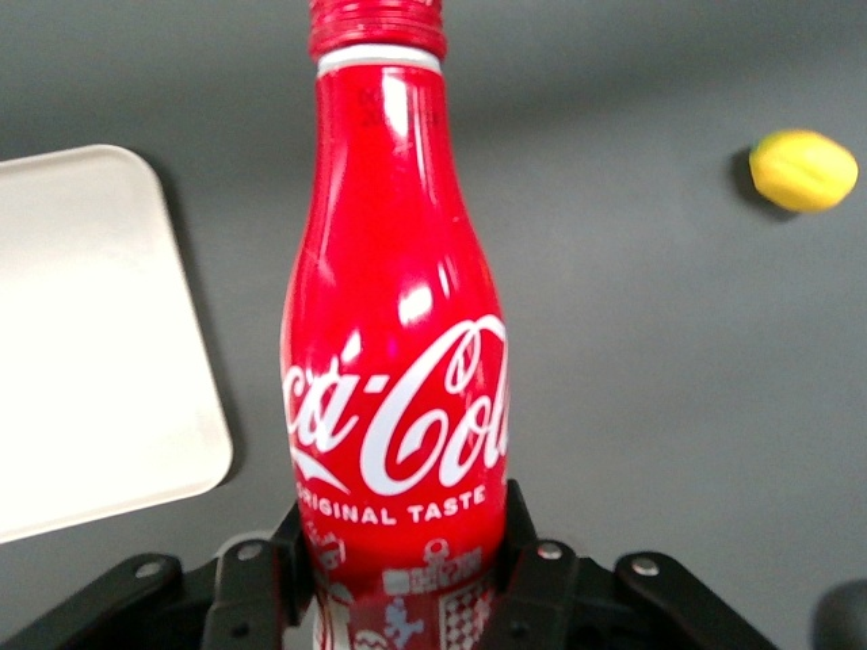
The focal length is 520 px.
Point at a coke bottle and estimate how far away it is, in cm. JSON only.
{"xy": [396, 337], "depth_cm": 9.5}
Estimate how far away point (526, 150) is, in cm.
42.1
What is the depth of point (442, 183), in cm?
10.4
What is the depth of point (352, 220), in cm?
9.9
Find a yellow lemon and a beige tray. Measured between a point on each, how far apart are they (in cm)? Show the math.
Yellow lemon: pixel (804, 169), depth ~ 41.1 cm
Beige tray: pixel (94, 337), depth ~ 39.2 cm
Gap across the image ~ 56.7 cm
Depth gap = 41.1 - 39.2 = 1.9 cm
Distance = sqrt(gap across the image**2 + depth gap**2) = sqrt(56.7**2 + 1.9**2) = 56.7 cm
